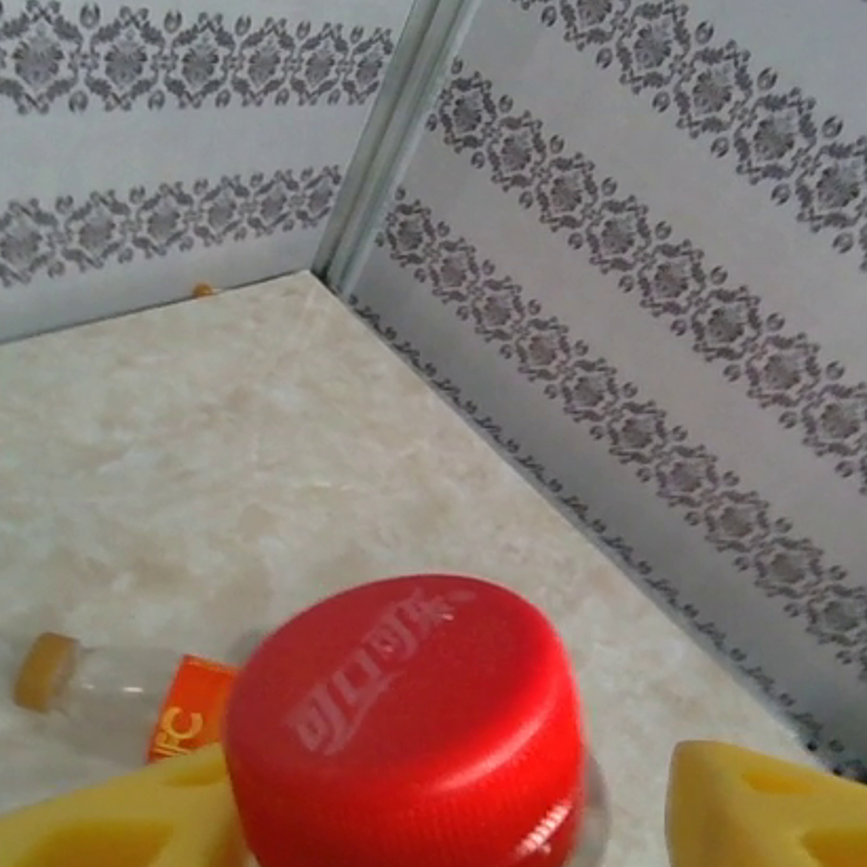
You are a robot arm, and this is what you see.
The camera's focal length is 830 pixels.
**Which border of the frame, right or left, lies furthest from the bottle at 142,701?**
Right

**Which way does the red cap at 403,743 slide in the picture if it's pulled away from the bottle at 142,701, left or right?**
Right

